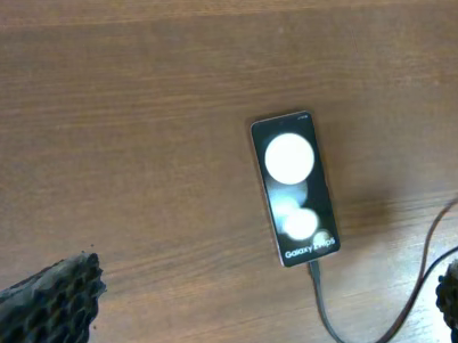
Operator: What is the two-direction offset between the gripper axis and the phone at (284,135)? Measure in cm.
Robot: right: 0.6 cm, down: 9.4 cm
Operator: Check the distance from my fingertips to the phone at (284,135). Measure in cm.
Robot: 31.7 cm
